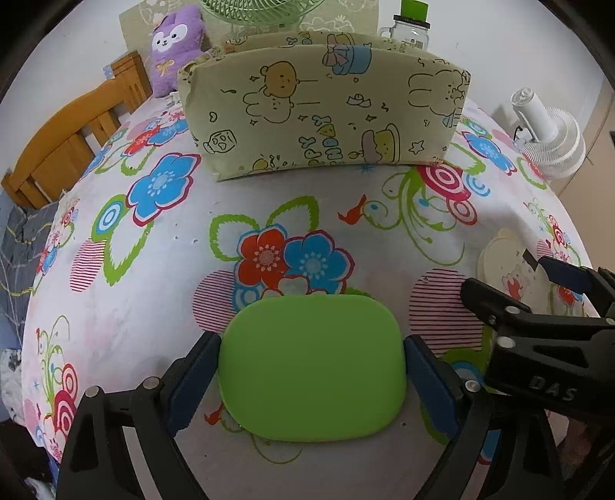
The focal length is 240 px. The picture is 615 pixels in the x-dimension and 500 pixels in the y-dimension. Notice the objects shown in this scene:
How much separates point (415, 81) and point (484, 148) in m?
0.189

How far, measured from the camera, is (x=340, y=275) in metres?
0.134

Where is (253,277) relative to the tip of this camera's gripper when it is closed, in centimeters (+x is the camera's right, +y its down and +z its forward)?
(-3.3, -3.0, 0.4)

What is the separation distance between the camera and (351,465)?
0.282 ft

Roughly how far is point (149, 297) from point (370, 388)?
142 millimetres

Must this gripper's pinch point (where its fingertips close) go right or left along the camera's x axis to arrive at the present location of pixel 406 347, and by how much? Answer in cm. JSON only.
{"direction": "right", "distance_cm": 4.7}

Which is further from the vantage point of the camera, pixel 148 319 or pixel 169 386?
pixel 148 319

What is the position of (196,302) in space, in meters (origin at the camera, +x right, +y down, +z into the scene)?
(-0.068, 0.020, 0.128)

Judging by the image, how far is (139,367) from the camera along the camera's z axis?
0.353 feet

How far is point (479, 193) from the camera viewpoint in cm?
16.7

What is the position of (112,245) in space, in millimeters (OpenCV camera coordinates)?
(-170, -20, 150)

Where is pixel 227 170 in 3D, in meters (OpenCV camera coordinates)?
(-0.062, -0.074, 0.159)

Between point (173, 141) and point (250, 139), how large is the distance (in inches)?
6.31

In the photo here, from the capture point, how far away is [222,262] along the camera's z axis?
5.49 inches

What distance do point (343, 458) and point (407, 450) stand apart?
3.4 cm

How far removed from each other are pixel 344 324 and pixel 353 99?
13.2 centimetres

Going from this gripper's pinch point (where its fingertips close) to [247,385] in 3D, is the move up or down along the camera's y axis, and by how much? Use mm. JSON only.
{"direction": "down", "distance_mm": 19}

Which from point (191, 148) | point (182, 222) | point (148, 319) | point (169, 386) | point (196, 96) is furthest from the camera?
point (191, 148)

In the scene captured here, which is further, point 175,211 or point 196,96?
point 175,211

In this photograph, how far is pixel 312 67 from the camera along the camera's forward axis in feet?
0.313

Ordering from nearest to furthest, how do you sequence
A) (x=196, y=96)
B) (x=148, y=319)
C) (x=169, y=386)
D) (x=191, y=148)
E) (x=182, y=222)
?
1. (x=169, y=386)
2. (x=196, y=96)
3. (x=148, y=319)
4. (x=182, y=222)
5. (x=191, y=148)

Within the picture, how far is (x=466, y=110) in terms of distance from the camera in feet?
0.868

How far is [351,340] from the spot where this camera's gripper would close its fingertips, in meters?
0.031

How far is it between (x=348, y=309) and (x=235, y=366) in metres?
0.062

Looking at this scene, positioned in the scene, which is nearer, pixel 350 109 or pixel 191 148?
pixel 350 109

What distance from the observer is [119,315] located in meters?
0.123

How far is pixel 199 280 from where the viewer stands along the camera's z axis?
0.134 m
